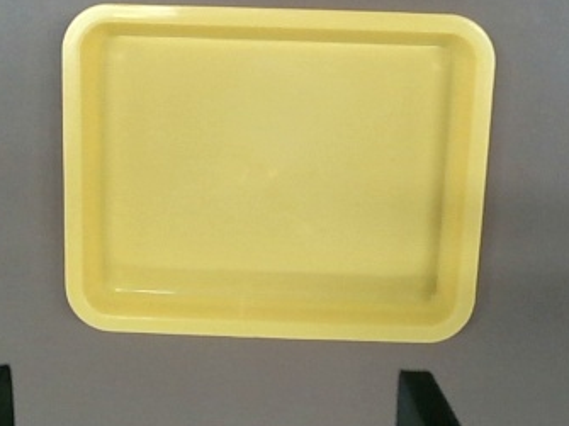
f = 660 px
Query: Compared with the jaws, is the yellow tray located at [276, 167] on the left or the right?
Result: Right
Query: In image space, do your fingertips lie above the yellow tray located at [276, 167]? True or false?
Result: False
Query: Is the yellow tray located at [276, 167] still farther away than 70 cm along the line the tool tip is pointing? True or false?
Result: False
